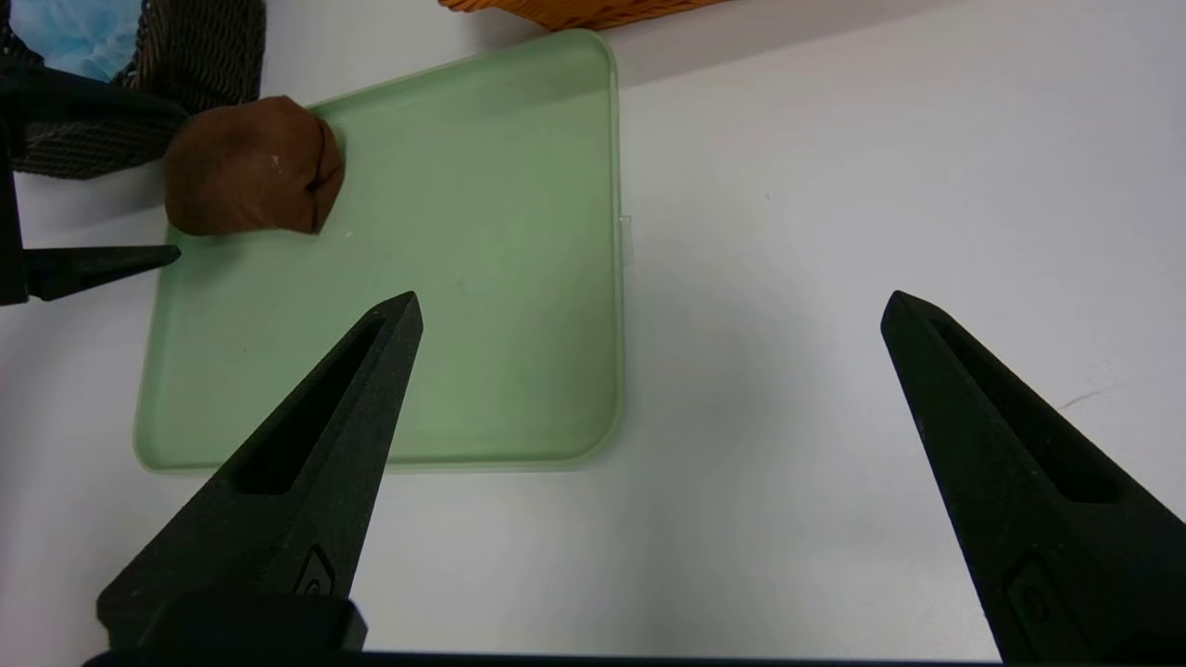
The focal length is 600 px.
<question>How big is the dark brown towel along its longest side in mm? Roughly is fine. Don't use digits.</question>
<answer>one hundred twenty-five millimetres</answer>
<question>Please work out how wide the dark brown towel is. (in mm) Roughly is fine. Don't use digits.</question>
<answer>eighty-three millimetres</answer>
